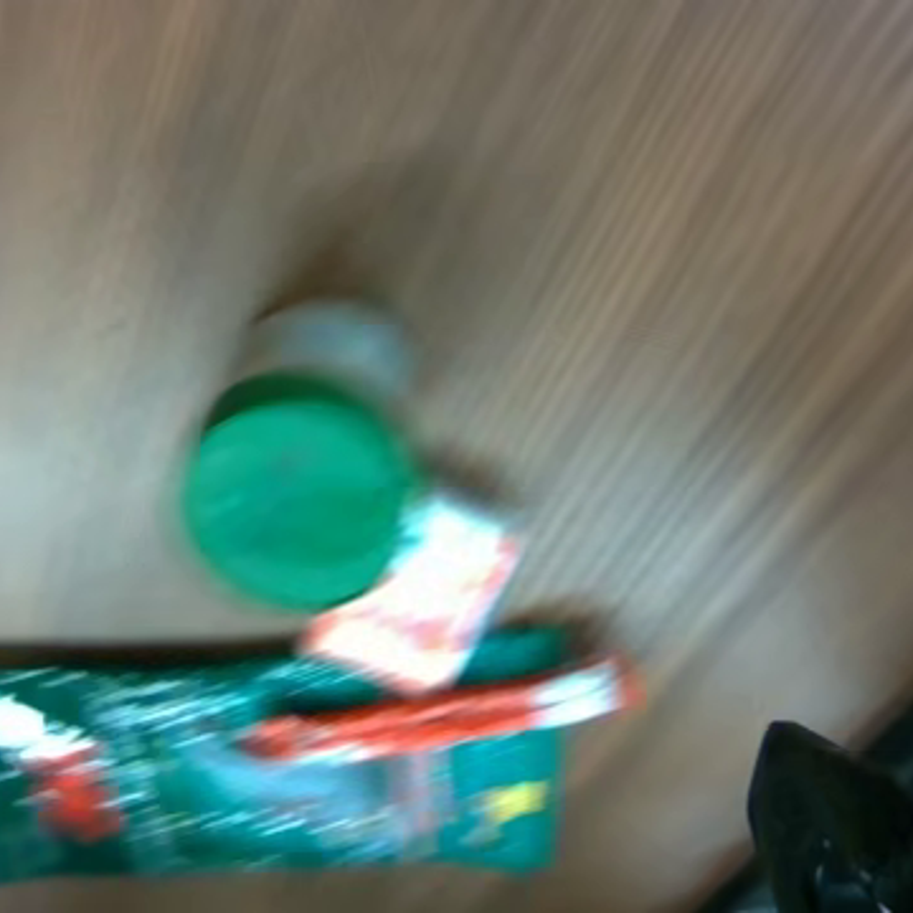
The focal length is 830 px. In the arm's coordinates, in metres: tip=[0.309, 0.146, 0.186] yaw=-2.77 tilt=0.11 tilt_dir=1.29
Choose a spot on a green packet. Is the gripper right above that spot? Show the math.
Green packet: pixel (117, 787)
Spot straight below the gripper: (399, 258)
Error right in the image ≈ -0.123 m
Error up in the image ≈ -0.245 m
Image right, in the arm's axes = (cos(yaw), sin(yaw)) = (cos(-2.77), sin(-2.77)) = (-0.932, -0.363)
Image up, in the arm's axes = (-sin(yaw), cos(yaw)) = (0.363, -0.932)
Move = error right × image right + error up × image up = -0.123 × (-0.932, -0.363) + (-0.245) × (0.363, -0.932) = (0.026, 0.273) m
Target = tip + move = (0.309, 0.146) + (0.026, 0.273) = (0.335, 0.419) m
Length of the move = √(0.026² + 0.273²) = 0.274 m
Lined up (within 0.02 m)? 0.274 ≥ 0.02, so no
